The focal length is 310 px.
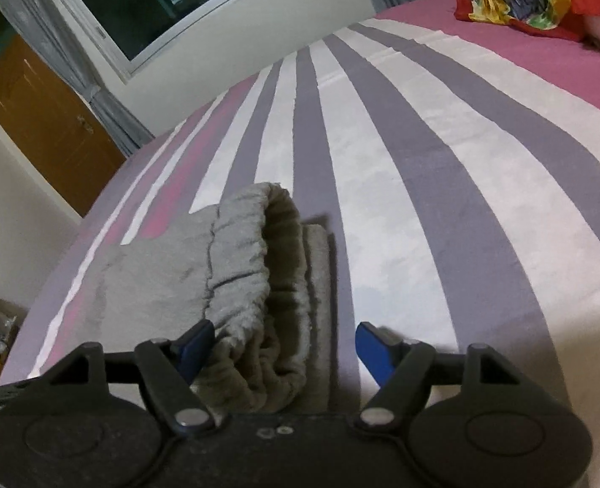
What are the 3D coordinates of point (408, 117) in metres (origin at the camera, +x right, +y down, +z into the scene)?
(0.109, -0.127, 0.284)

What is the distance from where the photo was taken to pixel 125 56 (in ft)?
4.99

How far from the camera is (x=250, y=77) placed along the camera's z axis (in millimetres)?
992

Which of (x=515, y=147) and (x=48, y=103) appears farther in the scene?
(x=48, y=103)

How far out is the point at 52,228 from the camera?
199.1cm

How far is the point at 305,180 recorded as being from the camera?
29.9 centimetres

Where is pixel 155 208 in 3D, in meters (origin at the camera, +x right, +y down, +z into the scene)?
(-0.246, -0.063, 0.496)

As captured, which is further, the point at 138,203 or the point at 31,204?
the point at 31,204

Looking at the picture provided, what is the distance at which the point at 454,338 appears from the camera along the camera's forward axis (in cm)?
13.3

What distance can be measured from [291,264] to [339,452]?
13.7 centimetres

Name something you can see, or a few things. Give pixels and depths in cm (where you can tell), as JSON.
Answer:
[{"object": "window", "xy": [167, 4]}, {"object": "gathered waistband", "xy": [260, 271]}, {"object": "wooden door", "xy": [41, 122], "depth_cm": 160.9}]

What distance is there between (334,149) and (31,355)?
0.67 metres

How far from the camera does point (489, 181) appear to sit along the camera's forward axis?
0.596 feet

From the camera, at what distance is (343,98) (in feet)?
1.30

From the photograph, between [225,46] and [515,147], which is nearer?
[515,147]

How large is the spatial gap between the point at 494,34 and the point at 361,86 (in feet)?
0.85

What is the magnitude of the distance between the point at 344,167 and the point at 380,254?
0.377ft

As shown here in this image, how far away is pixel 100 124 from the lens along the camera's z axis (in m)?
1.73
